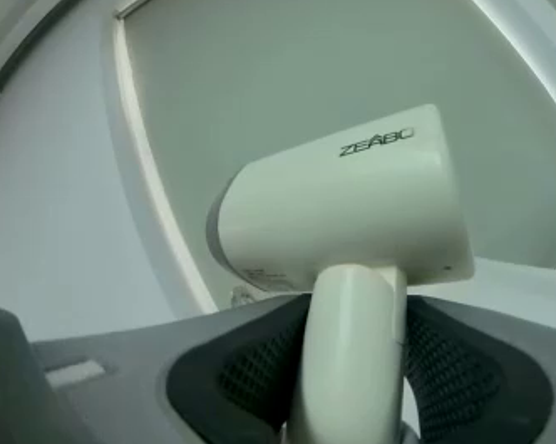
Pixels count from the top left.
Q: Which is farther out, pixel <312, 270> or pixel <513, 54>? Use a full sentence.
A: Ranking pixel <312, 270> and pixel <513, 54> by depth, the farther comes out as pixel <513, 54>.
Q: Compute the depth difference, pixel <183, 240> minus pixel <494, 247>. Use metres. Use a full sentence.
A: The front-to-back separation from pixel <494, 247> back to pixel <183, 240> is 0.310 m.
Q: Estimate the camera's range to pixel <267, 42>. Use metres. Use a full sentence.
A: The distance between the lens and pixel <267, 42> is 0.858 m.
Q: How distant is pixel <513, 54> from pixel <253, 136>? Use metres. Use a full sentence.
A: A straight line from pixel <253, 136> to pixel <513, 54> would be 1.083 m long.
Q: What's the z-distance of pixel <253, 136> from the camera? Use metres. Use a full sentence.
A: Relative to the camera, pixel <253, 136> sits at a depth of 0.861 m.
Q: What's the z-distance of pixel <545, 46> from the camera? Use metres. Use a full sentence.
A: Looking through the camera, pixel <545, 46> is about 0.426 m away.
